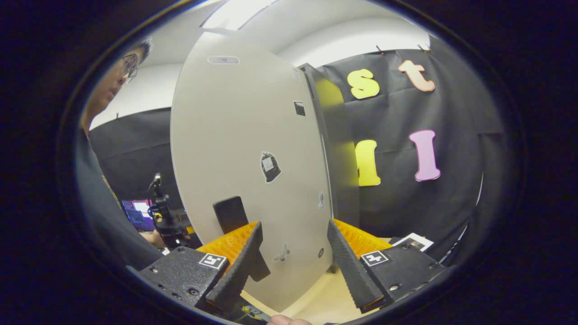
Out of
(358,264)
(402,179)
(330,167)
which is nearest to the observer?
(358,264)

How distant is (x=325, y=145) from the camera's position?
0.354 metres

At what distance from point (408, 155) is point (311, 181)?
0.542 meters

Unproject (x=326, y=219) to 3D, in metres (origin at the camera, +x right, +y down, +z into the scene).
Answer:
(0.095, 0.156, 0.346)

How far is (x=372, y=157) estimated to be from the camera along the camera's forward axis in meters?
0.624

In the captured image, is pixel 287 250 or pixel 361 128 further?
pixel 361 128

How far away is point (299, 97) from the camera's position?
0.299 meters

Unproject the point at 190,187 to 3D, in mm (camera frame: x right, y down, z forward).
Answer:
(-105, 25, 126)

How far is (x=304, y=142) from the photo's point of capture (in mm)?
293

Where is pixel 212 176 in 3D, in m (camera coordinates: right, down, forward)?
(-0.088, 0.013, 0.148)

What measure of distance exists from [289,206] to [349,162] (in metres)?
0.332

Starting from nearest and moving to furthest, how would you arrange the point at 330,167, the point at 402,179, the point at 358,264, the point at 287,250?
the point at 358,264, the point at 287,250, the point at 330,167, the point at 402,179

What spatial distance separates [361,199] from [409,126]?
19.23 inches

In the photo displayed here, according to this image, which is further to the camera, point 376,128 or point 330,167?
point 376,128

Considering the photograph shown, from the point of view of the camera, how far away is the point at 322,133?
0.353 metres

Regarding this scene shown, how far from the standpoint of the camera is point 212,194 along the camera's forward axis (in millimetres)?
145

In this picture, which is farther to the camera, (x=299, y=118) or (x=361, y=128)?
(x=361, y=128)

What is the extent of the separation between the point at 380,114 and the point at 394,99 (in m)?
0.128

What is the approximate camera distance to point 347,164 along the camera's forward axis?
1.492ft

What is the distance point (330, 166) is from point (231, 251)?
31.8 centimetres

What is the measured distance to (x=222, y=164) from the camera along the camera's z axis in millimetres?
159

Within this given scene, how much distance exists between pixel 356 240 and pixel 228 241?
0.103m

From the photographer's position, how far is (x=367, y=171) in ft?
2.107
